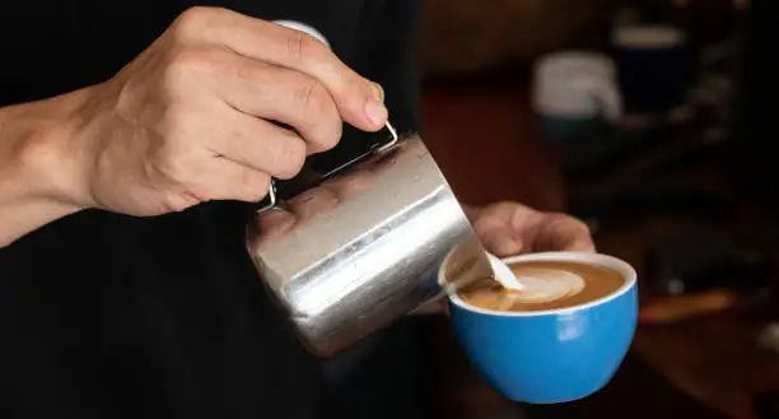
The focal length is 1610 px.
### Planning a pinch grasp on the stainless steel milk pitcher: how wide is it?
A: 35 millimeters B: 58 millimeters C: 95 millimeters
C

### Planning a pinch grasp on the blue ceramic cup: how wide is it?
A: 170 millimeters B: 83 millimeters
B

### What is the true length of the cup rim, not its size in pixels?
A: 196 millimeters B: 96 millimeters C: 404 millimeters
B

